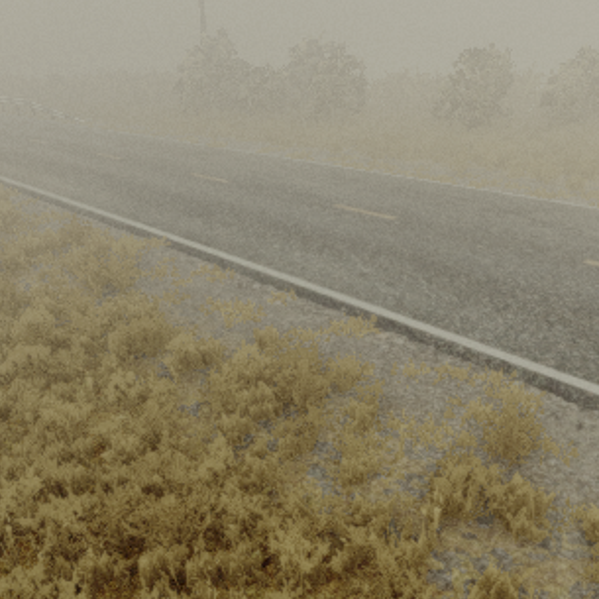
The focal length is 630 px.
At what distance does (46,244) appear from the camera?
1369 cm

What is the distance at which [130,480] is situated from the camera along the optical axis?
6241mm

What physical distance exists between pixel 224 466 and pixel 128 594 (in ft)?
5.09

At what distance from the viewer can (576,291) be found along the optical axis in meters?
10.0

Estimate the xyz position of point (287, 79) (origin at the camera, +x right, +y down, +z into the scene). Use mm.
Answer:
(-702, -10568, 32253)

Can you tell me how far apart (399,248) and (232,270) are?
3176 millimetres

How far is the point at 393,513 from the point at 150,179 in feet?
48.6

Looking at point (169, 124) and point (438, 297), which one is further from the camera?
point (169, 124)

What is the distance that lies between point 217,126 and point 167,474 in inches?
939

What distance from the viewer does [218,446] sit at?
7134mm

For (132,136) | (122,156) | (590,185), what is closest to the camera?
(590,185)

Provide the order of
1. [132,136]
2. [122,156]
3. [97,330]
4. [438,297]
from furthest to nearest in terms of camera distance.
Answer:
[132,136] → [122,156] → [438,297] → [97,330]

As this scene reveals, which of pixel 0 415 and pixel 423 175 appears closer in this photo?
pixel 0 415

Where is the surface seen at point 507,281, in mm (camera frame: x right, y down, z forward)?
(3333, -234, 10507)

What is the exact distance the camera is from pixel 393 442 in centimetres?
699

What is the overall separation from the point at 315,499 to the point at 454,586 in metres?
1.61

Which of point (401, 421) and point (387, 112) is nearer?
point (401, 421)

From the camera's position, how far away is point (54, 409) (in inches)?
279

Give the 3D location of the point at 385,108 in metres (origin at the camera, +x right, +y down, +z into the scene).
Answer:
(3.53, -7.85, 27.89)

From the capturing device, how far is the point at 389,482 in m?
6.37

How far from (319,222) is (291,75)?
2053 centimetres
